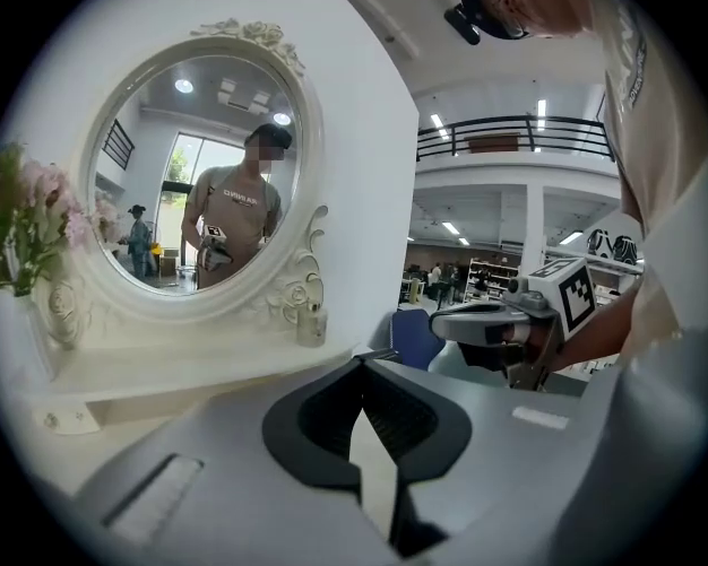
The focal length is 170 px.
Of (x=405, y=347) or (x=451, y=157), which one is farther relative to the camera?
(x=451, y=157)

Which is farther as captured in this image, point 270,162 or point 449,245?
point 449,245

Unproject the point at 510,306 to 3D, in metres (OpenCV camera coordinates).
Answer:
(0.190, 0.029, 0.162)

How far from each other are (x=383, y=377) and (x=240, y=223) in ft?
1.27

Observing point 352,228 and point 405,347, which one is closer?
point 352,228

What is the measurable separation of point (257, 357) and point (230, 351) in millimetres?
59

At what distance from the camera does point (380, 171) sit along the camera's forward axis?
0.60 meters

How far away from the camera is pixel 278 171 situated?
0.33m

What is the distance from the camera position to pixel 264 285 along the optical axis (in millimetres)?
337

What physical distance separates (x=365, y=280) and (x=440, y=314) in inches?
19.65

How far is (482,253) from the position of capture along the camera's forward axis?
4518mm

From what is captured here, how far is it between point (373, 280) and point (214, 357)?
0.59 meters

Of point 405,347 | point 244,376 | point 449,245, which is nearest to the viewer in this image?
point 244,376

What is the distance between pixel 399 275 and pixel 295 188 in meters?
0.68

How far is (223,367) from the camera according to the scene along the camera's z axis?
0.24 meters

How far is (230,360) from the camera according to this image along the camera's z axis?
26.2cm

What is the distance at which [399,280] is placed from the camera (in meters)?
0.90

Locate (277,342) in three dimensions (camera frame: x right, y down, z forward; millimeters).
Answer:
(-172, 135, 355)

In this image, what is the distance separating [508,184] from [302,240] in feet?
9.21

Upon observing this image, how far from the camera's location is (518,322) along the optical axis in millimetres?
125

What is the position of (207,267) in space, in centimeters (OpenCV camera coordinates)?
(-29.4, -3.1, 28.4)

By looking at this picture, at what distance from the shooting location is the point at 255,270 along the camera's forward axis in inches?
12.56

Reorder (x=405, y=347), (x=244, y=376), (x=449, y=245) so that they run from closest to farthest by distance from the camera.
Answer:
(x=244, y=376) < (x=405, y=347) < (x=449, y=245)
